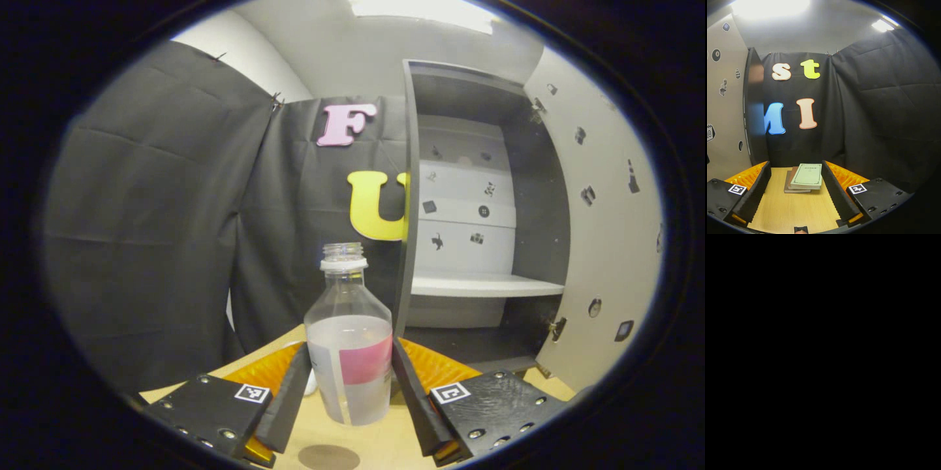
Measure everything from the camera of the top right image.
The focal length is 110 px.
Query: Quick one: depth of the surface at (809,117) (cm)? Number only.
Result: 88.6
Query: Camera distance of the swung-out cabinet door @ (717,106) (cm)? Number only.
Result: 14.7
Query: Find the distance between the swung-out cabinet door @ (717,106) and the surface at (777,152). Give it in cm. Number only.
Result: 74.6
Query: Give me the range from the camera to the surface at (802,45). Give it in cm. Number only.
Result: 97.4
